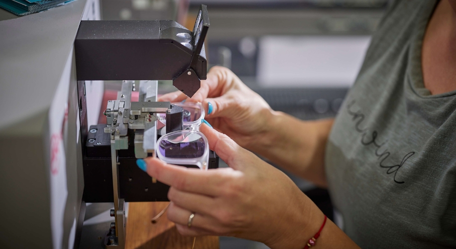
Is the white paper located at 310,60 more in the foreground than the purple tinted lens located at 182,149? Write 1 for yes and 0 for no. 0
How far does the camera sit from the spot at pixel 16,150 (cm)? Approx. 44.9 cm
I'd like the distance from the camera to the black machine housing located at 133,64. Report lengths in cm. Approx. 55.0 cm
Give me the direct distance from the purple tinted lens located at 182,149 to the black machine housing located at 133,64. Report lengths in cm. Approx. 9.9 cm
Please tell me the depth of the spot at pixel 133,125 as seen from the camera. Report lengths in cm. Approx. 53.2 cm
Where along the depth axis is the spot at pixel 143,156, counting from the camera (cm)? Approx. 51.7 cm
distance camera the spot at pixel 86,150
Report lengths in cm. Approx. 57.1 cm
